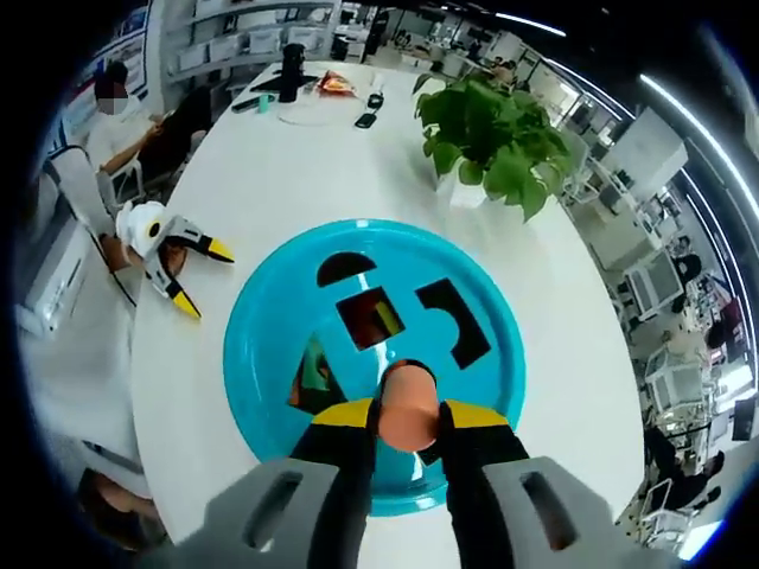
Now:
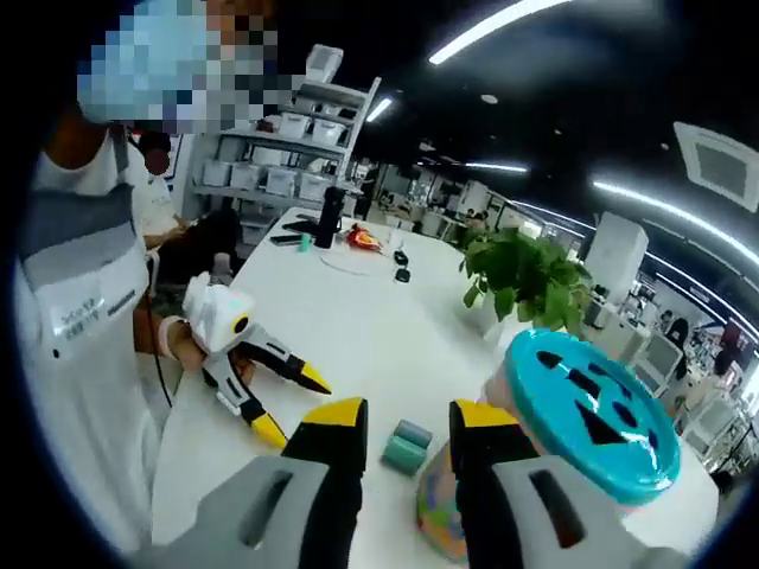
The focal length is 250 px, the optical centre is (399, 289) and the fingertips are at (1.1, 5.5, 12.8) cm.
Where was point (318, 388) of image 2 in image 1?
[223, 258]
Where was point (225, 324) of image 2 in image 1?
[142, 234]
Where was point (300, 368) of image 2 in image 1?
[208, 245]
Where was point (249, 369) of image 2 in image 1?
[181, 254]
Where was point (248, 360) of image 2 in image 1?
[181, 247]
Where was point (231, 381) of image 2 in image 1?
[159, 272]
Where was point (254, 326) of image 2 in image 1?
[173, 220]
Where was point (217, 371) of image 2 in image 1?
[151, 267]
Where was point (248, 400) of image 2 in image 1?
[170, 283]
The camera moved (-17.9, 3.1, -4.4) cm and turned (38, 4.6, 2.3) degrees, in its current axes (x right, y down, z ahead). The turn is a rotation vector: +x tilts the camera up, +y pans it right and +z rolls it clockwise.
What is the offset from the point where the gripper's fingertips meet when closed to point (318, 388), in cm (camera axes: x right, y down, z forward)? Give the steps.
Same point in image 1: (223, 258)
Lens distortion: too large to triangulate
Estimated depth ≈ 28.9 cm
Right of the camera ≈ -10.4 cm
Down from the camera ≈ 12.6 cm
Offset = (right, down, depth) − fingertips = (-10.4, 12.6, 28.9) − (1.1, 5.5, 12.8) = (-11.5, 7.1, 16.1) cm
Would closing now pinch that exact spot? no
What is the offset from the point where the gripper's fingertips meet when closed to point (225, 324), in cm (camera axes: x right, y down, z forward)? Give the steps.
Same point in image 1: (142, 234)
Lens distortion: too large to triangulate
Estimated depth ≈ 20.6 cm
Right of the camera ≈ -17.6 cm
Down from the camera ≈ 3.5 cm
Offset = (right, down, depth) − fingertips = (-17.6, 3.5, 20.6) − (1.1, 5.5, 12.8) = (-18.7, -2.0, 7.8) cm
Would closing now pinch that exact spot? no
